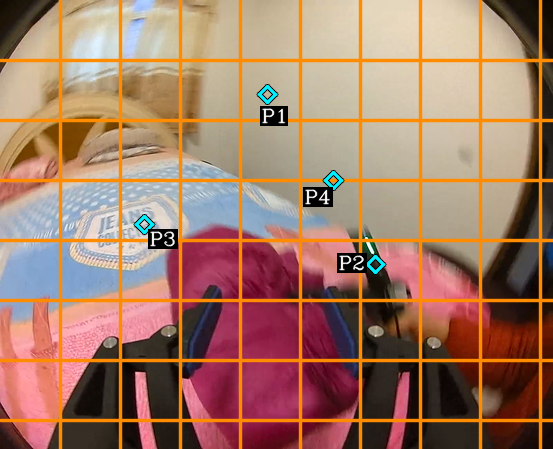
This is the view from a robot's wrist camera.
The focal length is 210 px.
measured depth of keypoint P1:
153cm.
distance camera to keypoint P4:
138cm.
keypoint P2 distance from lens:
25cm.
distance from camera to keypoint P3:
50cm.
